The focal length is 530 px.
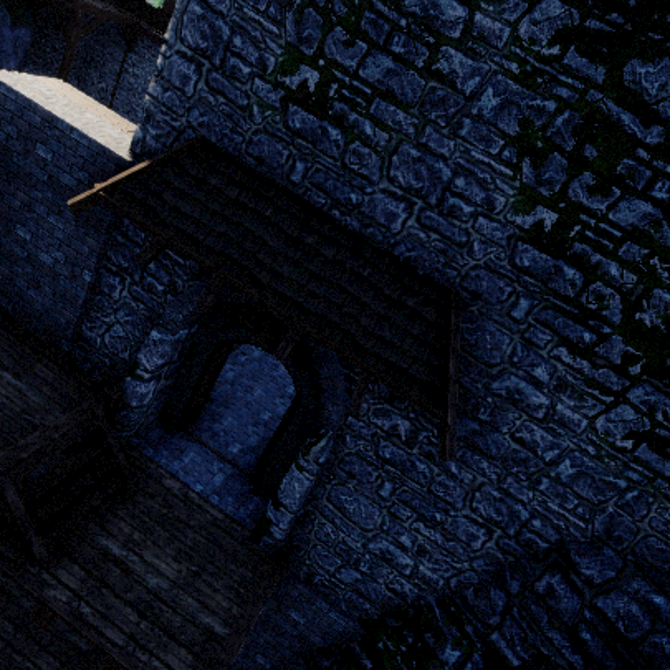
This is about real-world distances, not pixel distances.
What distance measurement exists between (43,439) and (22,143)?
4.76m

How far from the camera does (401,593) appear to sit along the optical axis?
896 cm

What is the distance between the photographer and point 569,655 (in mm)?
7502

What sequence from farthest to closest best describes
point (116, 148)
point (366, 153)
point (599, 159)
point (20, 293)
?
point (20, 293)
point (116, 148)
point (366, 153)
point (599, 159)

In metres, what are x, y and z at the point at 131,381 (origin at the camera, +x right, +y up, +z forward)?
(-3.50, -0.78, 9.02)

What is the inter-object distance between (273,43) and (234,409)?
7.66m

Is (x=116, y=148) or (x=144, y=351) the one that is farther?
(x=144, y=351)

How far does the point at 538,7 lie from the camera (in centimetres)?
585

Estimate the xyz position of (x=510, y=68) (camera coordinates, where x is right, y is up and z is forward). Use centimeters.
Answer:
(204, 312, 612)

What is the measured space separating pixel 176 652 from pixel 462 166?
24.4ft

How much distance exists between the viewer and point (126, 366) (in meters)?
9.27

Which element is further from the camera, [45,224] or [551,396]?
[45,224]

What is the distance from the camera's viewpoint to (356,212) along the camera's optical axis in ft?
23.6

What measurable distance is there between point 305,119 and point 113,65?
70.1ft

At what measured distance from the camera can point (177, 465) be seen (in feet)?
32.3

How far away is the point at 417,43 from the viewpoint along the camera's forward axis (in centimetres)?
631

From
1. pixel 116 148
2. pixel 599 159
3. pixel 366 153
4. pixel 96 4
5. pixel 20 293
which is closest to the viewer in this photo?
pixel 599 159

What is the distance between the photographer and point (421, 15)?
6.21 m

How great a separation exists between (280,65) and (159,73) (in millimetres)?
1973

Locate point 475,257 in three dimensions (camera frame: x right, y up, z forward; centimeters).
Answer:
(182, 103, 691)

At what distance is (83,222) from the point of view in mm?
8463

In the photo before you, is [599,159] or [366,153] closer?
[599,159]

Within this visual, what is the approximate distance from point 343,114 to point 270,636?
30.0 ft
